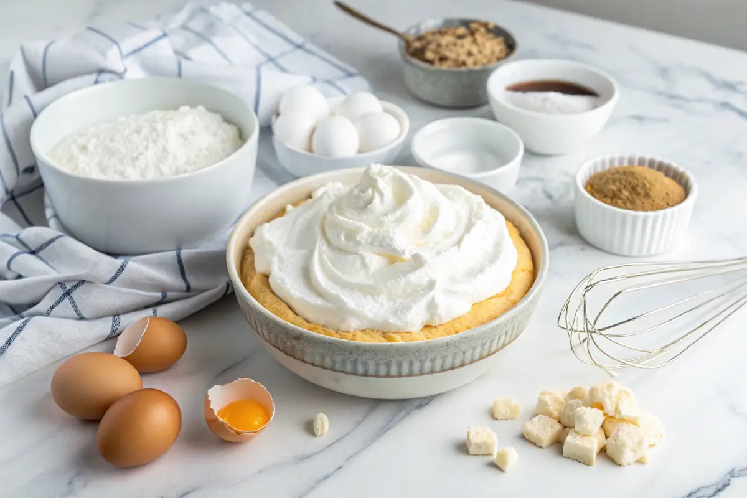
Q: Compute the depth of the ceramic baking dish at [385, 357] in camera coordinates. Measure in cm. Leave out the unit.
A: 80.9
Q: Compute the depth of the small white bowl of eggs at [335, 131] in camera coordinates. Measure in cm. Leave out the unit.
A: 104.8
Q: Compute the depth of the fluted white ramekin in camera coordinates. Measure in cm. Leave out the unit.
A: 97.1
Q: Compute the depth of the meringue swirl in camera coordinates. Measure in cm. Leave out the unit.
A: 85.2
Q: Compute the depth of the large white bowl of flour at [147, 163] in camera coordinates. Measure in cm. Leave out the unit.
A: 95.7
